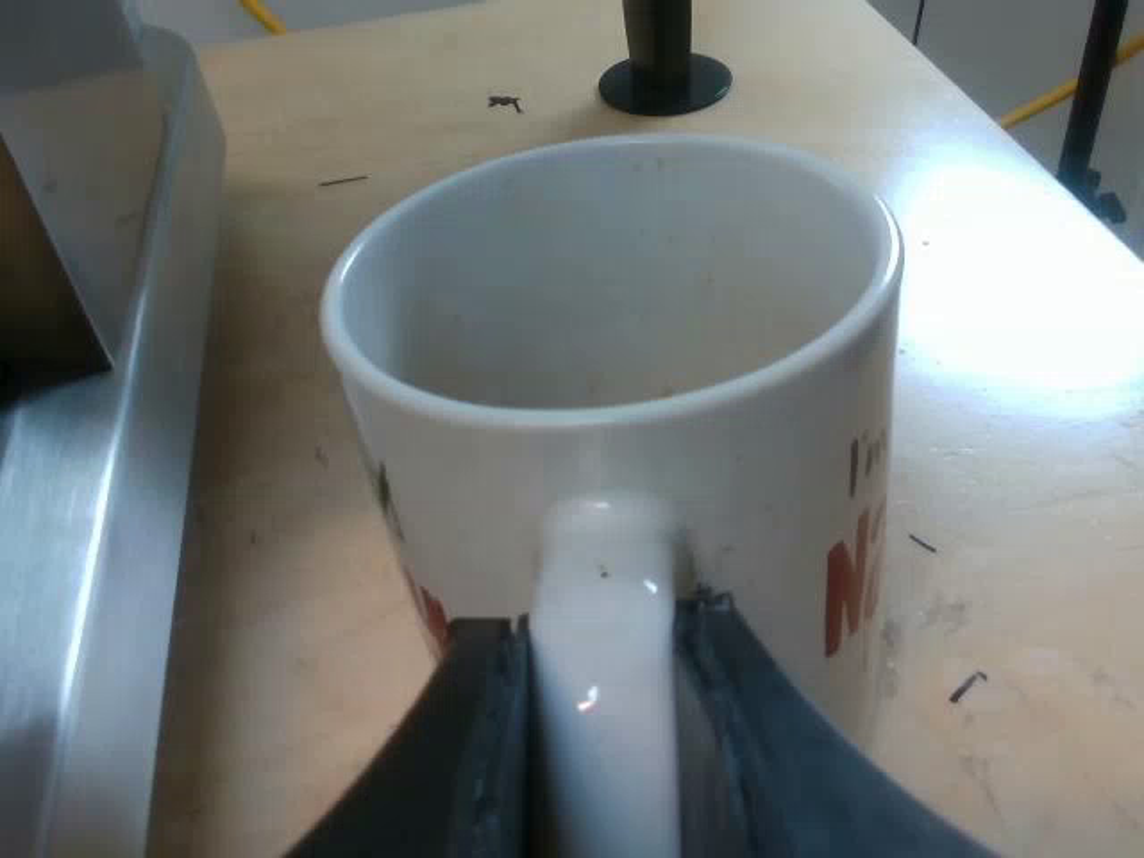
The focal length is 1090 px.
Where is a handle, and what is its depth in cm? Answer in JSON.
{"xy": [614, 567], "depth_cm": 11.9}
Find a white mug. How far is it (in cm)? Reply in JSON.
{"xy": [614, 347], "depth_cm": 20.1}
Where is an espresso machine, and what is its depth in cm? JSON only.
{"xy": [109, 124], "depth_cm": 25.6}
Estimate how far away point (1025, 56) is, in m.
1.05
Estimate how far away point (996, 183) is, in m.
0.34
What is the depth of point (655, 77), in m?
0.40
